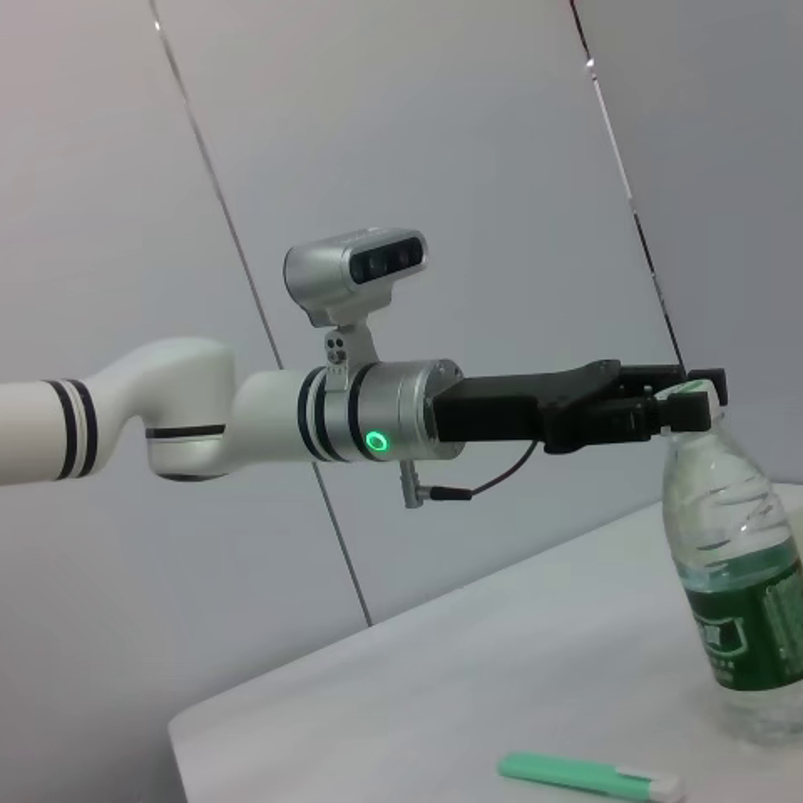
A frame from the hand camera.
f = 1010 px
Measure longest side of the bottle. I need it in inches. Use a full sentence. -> At its longest, the bottle measures roughly 7.4 in.
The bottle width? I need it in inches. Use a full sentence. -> The bottle has a width of 2.3 in.
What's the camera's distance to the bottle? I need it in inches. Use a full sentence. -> The bottle is at a depth of 19.8 in.
